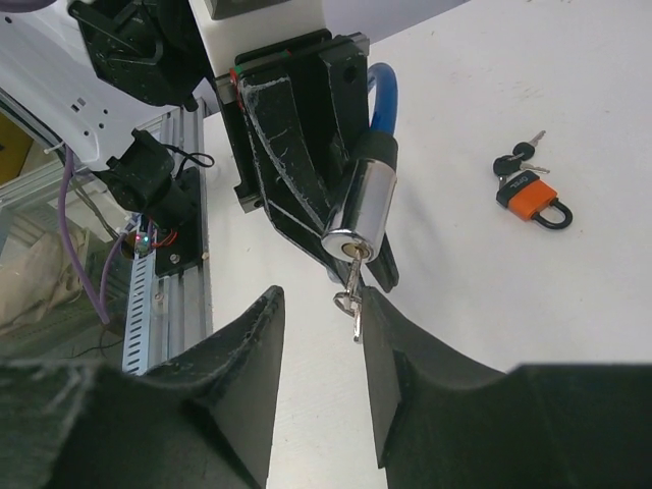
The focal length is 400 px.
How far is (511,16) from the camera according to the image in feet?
2.010

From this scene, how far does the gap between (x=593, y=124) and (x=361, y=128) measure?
39.8 centimetres

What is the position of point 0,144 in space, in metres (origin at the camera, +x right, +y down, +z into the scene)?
(-1.881, -0.594, 2.258)

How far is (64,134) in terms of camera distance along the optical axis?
1.419ft

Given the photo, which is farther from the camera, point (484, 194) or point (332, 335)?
point (484, 194)

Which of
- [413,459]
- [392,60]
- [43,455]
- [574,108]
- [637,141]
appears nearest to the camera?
[43,455]

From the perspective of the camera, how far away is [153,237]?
23.13 inches

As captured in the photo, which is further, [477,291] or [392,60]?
[392,60]

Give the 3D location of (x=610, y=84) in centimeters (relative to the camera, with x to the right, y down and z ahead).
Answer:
(34.7, -20.0, 48.0)

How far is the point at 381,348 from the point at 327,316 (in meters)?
0.339

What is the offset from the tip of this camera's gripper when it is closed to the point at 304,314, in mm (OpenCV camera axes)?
(-25, 57, 292)

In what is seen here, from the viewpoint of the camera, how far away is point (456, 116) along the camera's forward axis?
1.747ft

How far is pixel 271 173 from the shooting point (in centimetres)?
21.6

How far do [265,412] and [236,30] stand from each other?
156 mm

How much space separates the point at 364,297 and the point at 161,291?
0.464m

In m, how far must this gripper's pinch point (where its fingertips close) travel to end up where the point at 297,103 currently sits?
0.096

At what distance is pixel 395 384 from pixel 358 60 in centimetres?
15.4

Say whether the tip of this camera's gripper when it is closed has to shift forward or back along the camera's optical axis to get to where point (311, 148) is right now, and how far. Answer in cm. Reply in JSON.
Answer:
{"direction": "forward", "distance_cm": 5.3}

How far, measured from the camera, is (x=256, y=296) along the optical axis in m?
0.475

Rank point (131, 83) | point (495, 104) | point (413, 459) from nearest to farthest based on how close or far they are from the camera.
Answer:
1. point (413, 459)
2. point (131, 83)
3. point (495, 104)

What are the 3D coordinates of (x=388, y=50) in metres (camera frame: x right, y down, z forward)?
(0.103, -0.332, 0.665)

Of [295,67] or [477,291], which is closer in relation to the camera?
[295,67]

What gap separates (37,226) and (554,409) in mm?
1051

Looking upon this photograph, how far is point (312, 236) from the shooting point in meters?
0.235

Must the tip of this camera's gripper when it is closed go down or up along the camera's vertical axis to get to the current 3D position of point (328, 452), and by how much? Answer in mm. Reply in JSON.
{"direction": "down", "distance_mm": 168}

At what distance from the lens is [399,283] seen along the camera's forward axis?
42.4cm

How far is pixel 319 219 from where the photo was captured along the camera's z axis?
19.9cm
